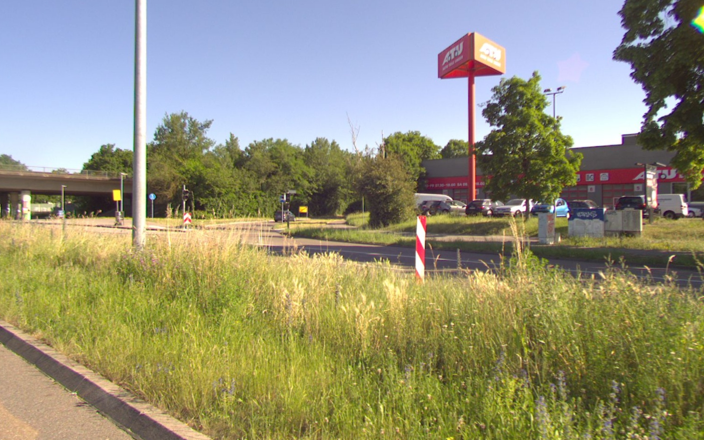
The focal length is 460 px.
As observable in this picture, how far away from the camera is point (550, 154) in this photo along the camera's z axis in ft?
85.3

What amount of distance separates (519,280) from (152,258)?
7563 mm

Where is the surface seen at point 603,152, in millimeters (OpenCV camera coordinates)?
(27195, -7130, 50381)

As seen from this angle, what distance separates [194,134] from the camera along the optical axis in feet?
238

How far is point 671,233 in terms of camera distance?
22.5 meters

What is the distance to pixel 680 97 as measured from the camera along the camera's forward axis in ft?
66.0

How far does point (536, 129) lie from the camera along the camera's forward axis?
26.1 meters

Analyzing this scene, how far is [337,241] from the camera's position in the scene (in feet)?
85.1

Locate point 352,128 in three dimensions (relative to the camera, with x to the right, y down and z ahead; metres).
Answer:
(0.00, -9.08, 46.61)

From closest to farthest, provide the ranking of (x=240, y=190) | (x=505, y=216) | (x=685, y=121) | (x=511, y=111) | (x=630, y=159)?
(x=685, y=121), (x=511, y=111), (x=505, y=216), (x=630, y=159), (x=240, y=190)

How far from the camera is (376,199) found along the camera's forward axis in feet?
120

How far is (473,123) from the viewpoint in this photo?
3752 cm

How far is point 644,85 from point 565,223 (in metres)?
10.2

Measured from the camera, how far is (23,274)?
8054 millimetres

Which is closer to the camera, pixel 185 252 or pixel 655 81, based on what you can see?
pixel 185 252

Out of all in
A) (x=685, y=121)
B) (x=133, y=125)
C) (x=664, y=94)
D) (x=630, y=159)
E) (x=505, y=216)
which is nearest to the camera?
(x=133, y=125)

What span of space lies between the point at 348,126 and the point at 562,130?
77.6 feet

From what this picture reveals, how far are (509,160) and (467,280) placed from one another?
57.8 ft

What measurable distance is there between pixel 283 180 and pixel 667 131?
62.9 metres

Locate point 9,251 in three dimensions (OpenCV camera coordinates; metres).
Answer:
(-8.34, 0.74, 11.20)

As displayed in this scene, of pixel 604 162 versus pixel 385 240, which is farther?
pixel 604 162

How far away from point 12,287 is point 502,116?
1053 inches
